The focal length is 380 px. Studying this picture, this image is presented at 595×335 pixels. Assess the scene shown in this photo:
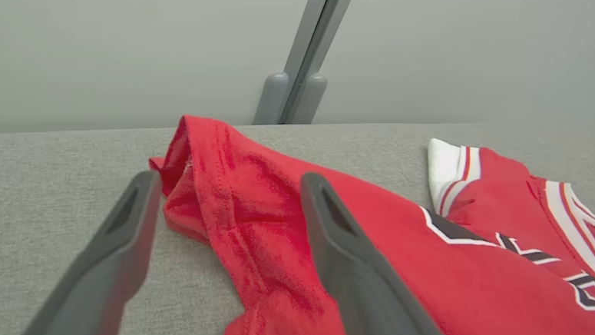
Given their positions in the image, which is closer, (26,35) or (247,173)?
(247,173)

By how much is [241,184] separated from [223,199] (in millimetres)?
12

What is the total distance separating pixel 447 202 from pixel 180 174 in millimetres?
206

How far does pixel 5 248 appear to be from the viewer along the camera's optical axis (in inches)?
7.44

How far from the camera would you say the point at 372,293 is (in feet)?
0.241

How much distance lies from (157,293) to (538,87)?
88.8cm

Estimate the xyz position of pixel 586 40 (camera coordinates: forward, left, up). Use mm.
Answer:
(763, -542, 241)

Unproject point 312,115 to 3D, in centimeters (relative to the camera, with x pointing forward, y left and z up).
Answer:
(70.0, -2.8, 9.7)

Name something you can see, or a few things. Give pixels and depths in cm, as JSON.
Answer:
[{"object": "red hem", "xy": [204, 199], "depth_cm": 18.5}]

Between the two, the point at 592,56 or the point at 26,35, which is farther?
the point at 592,56

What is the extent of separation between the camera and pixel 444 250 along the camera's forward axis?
0.218 metres

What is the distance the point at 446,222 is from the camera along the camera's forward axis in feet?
0.750

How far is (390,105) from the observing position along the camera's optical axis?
74.6 centimetres

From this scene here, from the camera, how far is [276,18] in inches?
20.86

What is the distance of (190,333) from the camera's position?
7.42 inches

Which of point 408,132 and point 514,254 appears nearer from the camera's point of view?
point 514,254

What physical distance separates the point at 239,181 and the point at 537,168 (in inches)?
13.05

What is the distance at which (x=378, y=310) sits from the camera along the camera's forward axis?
2.78 inches
